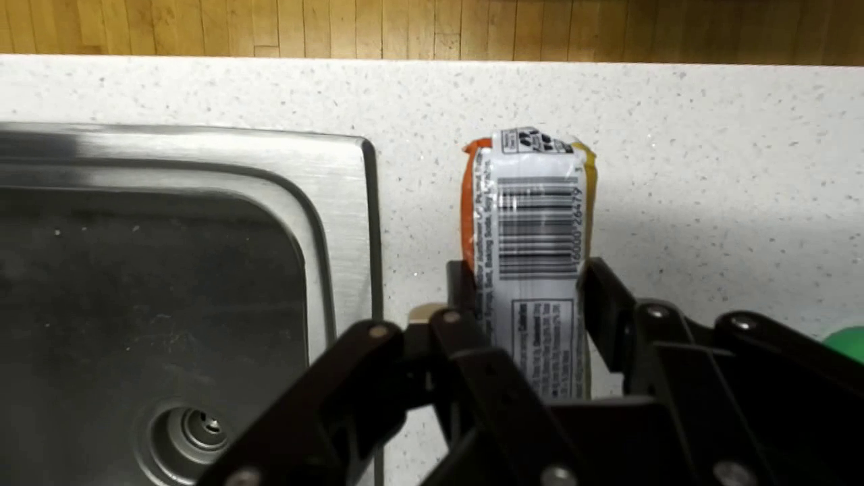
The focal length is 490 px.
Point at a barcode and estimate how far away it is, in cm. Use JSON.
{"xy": [538, 221], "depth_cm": 16.0}
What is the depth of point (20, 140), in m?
0.301
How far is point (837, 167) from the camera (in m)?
0.269
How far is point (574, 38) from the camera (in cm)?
106.1
